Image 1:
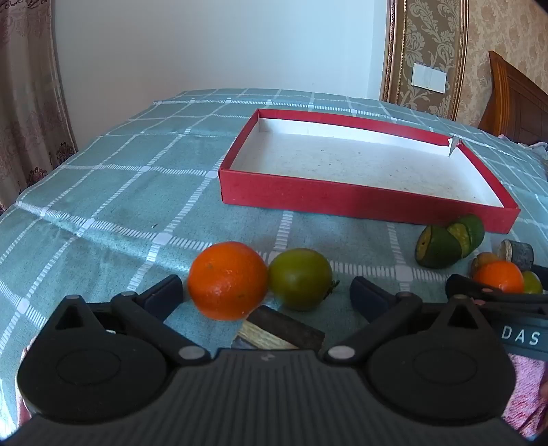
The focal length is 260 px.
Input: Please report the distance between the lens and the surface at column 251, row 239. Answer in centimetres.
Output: 18.8 cm
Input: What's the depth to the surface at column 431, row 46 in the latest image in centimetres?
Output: 63.3 cm
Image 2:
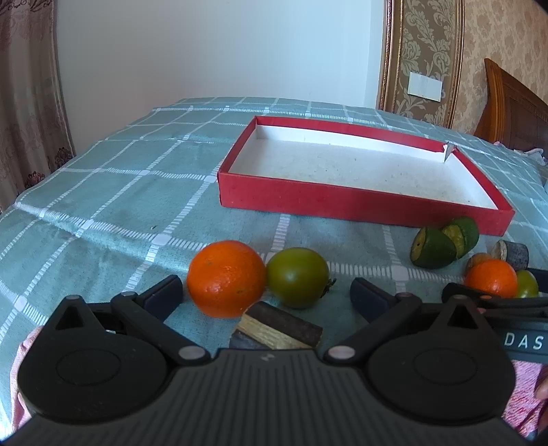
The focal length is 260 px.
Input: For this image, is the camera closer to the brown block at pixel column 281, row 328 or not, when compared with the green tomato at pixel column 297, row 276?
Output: yes
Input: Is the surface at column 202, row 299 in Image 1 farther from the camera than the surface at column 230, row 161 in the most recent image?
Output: no
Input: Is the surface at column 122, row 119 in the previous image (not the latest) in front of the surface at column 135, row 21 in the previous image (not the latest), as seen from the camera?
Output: no
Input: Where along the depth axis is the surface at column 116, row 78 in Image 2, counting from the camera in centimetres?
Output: 71.3 cm
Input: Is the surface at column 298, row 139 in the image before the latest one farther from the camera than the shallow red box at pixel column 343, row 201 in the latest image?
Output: yes
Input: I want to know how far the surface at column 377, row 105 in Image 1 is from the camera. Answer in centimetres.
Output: 55.6 cm
